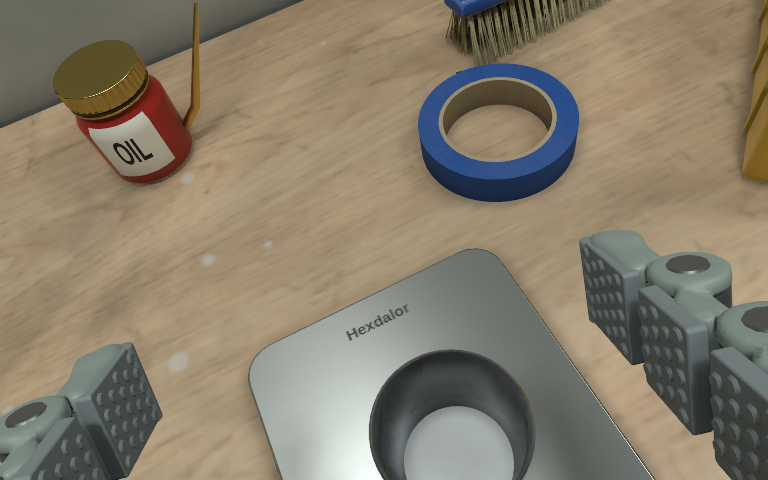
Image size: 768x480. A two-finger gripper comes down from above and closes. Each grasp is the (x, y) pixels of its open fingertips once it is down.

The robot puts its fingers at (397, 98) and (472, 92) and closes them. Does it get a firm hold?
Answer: No

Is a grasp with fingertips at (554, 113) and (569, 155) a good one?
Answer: No

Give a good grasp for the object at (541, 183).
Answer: [[531, 135], [592, 132]]

